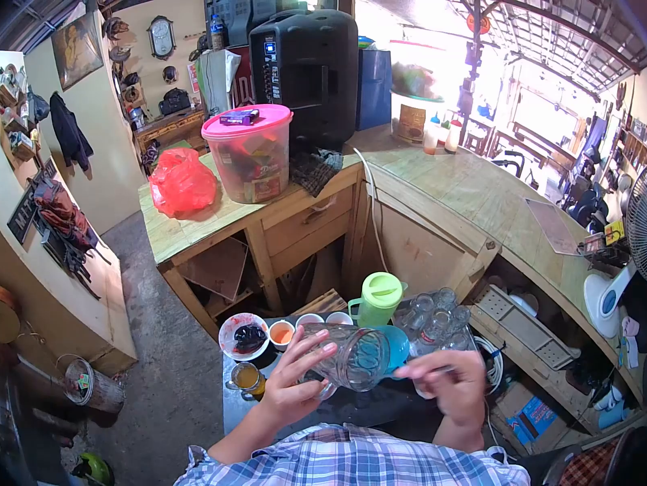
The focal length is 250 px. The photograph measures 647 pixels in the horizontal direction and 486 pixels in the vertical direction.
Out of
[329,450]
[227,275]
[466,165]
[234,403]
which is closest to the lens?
[329,450]

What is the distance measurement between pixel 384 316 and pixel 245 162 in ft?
1.835

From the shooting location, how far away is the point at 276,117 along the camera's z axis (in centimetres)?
62.9

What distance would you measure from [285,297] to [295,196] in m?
0.576

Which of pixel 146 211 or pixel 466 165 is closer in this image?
pixel 146 211

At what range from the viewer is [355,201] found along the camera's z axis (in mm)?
1041

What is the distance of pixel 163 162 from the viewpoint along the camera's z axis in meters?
0.718

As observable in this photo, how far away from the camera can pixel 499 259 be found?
33.53 inches

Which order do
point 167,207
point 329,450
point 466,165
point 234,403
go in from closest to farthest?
point 329,450, point 234,403, point 167,207, point 466,165

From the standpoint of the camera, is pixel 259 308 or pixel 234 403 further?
pixel 259 308

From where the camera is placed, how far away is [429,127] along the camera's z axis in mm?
934

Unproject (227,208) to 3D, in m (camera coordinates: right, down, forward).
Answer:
(-0.288, -0.103, 0.710)

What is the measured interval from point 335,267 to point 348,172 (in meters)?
0.660

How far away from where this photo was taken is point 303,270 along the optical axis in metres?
1.141

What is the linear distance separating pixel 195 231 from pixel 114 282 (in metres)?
1.833

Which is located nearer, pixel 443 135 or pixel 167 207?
pixel 167 207

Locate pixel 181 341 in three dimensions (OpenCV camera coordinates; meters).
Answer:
(-0.996, 0.707, 1.465)

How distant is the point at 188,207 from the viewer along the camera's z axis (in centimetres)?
70.8

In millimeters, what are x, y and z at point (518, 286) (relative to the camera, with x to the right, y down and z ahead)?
(819, 188, 797)

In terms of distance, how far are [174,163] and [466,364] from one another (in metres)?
0.947

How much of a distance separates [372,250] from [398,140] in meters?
0.531

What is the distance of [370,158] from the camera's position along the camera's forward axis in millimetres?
915

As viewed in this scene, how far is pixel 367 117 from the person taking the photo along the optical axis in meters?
1.153
